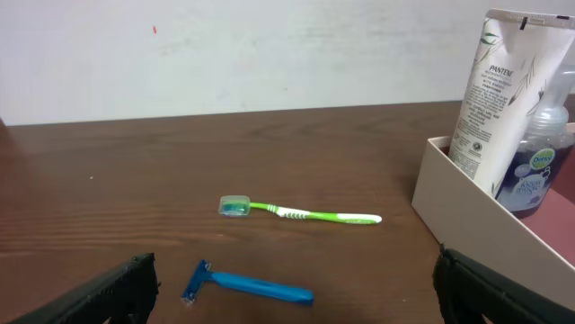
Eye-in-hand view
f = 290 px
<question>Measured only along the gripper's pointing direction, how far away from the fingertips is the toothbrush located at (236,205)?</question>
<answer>~0.218 m</answer>
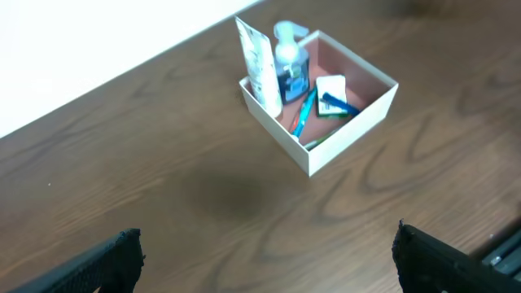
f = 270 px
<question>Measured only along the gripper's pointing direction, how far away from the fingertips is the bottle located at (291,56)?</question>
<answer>~0.396 m</answer>
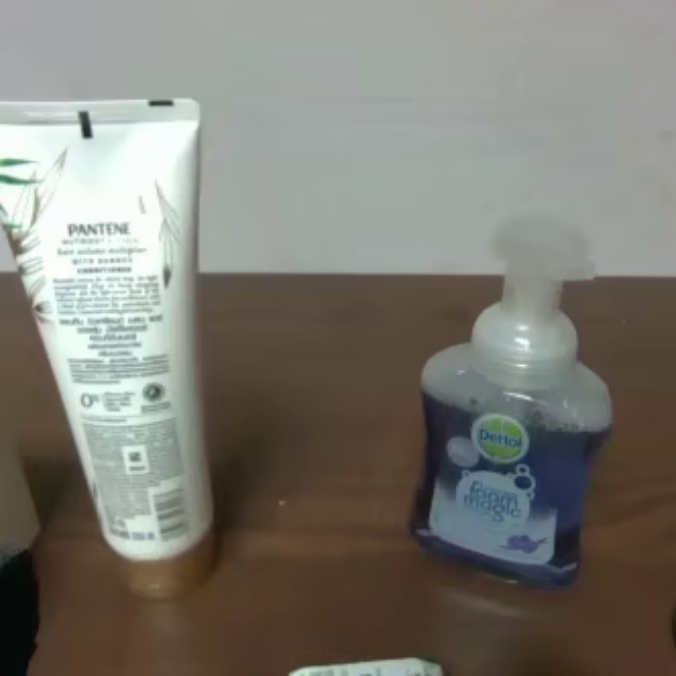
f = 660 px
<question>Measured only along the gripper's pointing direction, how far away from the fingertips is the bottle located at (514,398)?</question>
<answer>~0.169 m</answer>
